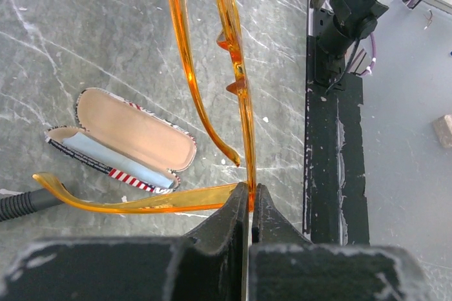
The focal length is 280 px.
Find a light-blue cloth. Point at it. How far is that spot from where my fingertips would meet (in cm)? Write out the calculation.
Where the fingertips would meet: at (253, 189), depth ≈ 14.9 cm
Light-blue cloth: at (78, 142), depth ≈ 33.5 cm
Ahead = object depth - fingertip depth = 33.5 - 14.9 = 18.6 cm
Right of the fingertips ≈ -22.1 cm
Down from the fingertips ≈ -3.5 cm
Distance = √(ahead² + right² + down²) = √(18.6² + (-22.1)² + (-3.5)²) = 29.1 cm
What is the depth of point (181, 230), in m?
0.37
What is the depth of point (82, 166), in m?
0.36
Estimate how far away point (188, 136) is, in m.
0.36
